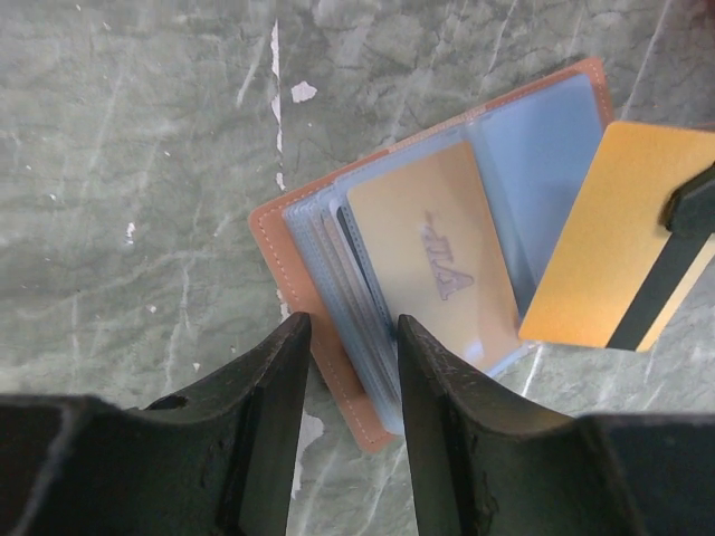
Operator: Find the depth of pixel (453,313). Give it in millimetres.
Robot: 166 mm
Operator: Which is closer to the camera if you compare pixel (240,437) and pixel (678,233)?
Robot: Pixel (240,437)
Operator: Which is closer: pixel (240,21), pixel (279,449)?
Robot: Pixel (279,449)
